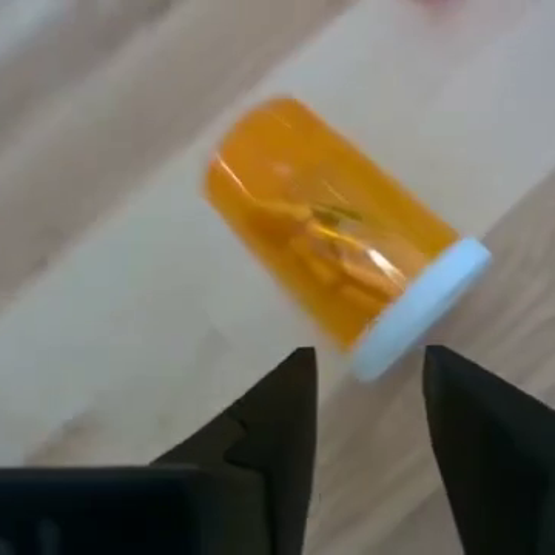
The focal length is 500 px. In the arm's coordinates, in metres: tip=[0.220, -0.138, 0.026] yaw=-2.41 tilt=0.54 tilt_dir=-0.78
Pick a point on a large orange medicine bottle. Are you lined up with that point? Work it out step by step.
Large orange medicine bottle: at (327, 239)
Going straight down, the gripper lands at: (369, 369)
Error right in the picture ≈ -0.009 m
Error up in the picture ≈ 0.029 m
Picture right, in the arm's axes = (cos(yaw), sin(yaw)) = (cos(-2.41), sin(-2.41)) = (-0.744, -0.668)
Picture up, in the arm's axes = (-sin(yaw), cos(yaw)) = (0.668, -0.744)
Move = error right · picture right + error up · picture up = -0.009 · (-0.744, -0.668) + 0.029 · (0.668, -0.744) = (0.026, -0.016) m
Goal = tip + move = (0.220, -0.138) + (0.026, -0.016) = (0.246, -0.154) m
Length of the move = √(0.026² + (-0.016)²) = 0.031 m
Lined up (within 0.02 m)? 0.031 ≥ 0.02, so no
